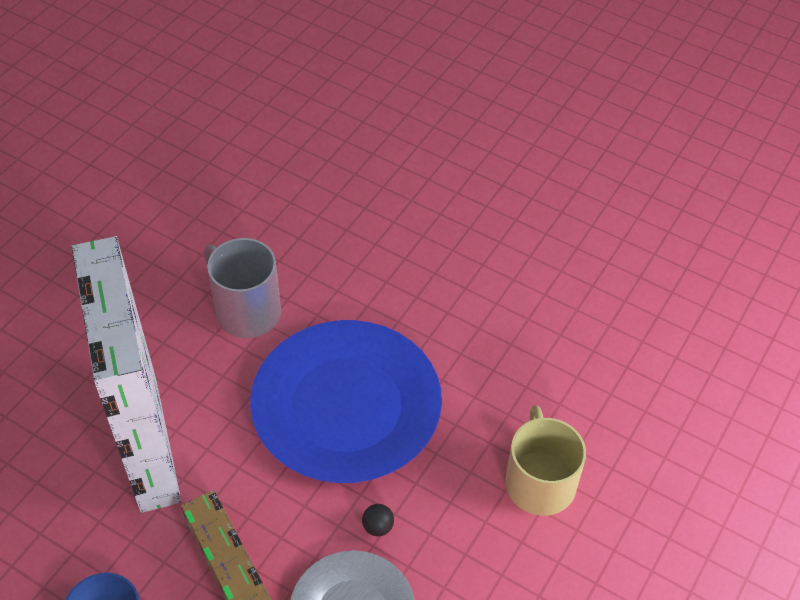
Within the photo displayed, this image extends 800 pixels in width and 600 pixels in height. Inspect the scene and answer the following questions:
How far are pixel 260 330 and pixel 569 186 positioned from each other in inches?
21.08

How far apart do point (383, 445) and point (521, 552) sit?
22.4 centimetres

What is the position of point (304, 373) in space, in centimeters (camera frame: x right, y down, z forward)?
(-12.9, 9.9, 159.8)

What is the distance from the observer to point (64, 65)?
1.961 m

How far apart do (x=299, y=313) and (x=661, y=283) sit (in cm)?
52.3

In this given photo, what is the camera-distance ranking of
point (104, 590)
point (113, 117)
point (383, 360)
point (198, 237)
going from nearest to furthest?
point (104, 590)
point (383, 360)
point (198, 237)
point (113, 117)

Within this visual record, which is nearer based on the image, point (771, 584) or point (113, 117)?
point (771, 584)

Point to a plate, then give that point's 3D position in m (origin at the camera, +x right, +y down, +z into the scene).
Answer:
[346,401], at (-0.071, 0.135, 1.573)

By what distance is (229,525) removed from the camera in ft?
4.678

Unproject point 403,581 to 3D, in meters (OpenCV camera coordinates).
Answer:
(0.004, 0.336, 1.410)

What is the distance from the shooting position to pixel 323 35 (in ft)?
6.613

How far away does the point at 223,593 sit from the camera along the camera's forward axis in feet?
4.575

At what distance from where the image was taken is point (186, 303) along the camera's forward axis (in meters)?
1.671

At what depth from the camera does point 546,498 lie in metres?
1.445

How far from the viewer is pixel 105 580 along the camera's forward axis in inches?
55.23

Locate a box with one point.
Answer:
(125, 373)

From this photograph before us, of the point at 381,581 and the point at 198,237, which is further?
the point at 198,237

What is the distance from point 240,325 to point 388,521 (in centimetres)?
35.7

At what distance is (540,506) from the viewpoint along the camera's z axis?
1.463 m
